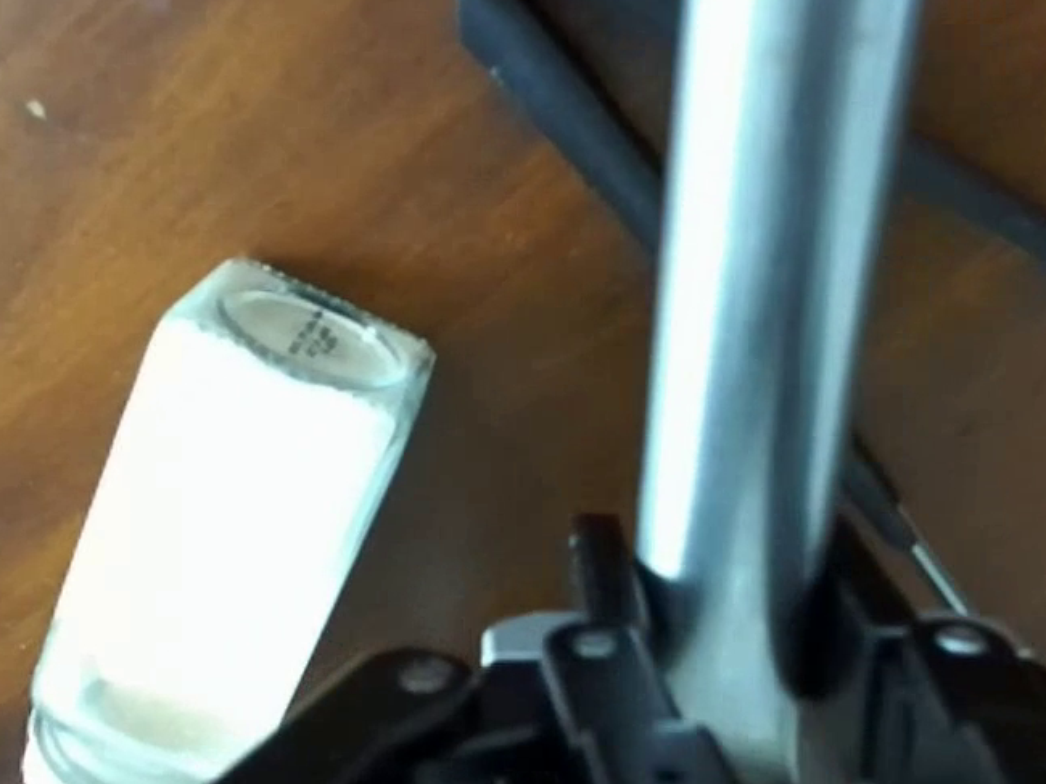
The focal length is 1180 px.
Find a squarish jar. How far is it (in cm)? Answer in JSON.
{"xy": [218, 564], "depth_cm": 19.3}
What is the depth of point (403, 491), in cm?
23.0
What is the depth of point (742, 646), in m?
0.149
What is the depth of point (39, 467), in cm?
23.4
